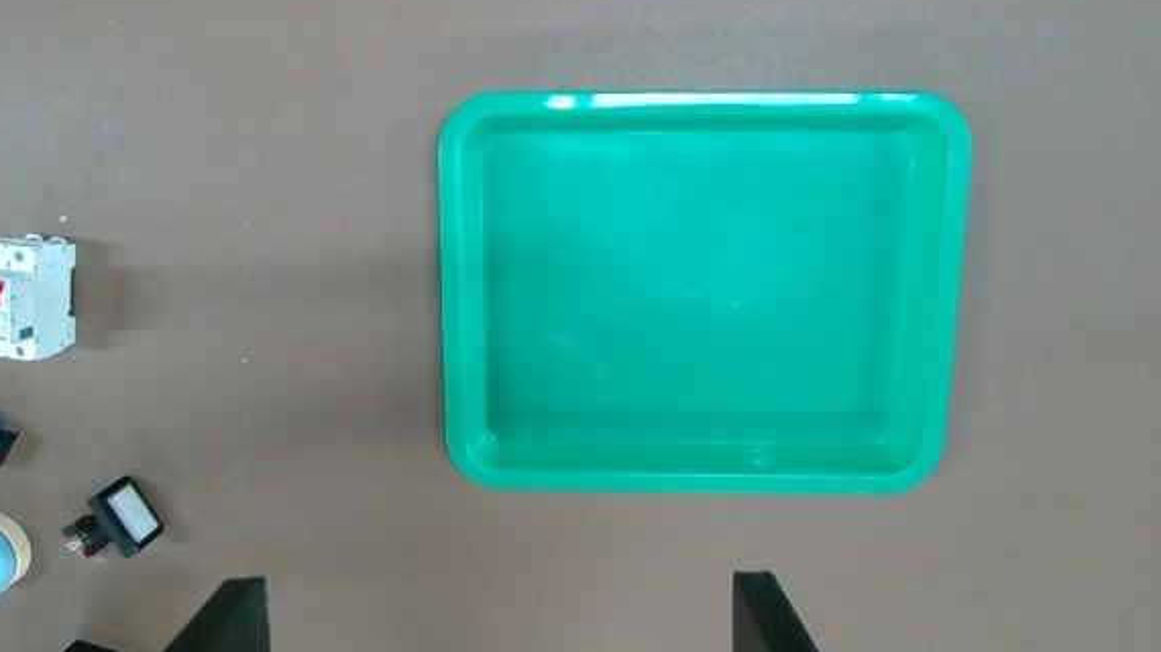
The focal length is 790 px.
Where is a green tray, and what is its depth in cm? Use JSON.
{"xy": [703, 286], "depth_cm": 53.5}
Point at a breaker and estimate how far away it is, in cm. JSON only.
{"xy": [11, 298], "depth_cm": 49.1}
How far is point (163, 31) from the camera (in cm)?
51.8
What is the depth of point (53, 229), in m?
0.548
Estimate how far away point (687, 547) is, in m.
0.570
